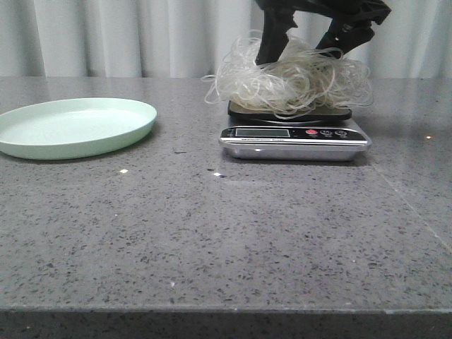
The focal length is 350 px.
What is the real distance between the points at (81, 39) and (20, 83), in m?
0.17
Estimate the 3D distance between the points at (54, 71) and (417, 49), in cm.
78.7
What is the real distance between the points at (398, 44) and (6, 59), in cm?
88.0
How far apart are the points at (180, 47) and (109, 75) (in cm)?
17.1
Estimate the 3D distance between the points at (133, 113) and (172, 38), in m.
0.33
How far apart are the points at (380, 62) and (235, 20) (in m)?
0.36
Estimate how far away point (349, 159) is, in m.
0.33
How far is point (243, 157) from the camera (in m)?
0.34
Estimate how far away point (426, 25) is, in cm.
71.9
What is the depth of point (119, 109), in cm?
48.6
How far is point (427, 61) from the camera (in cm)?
74.8
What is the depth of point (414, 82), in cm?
76.2
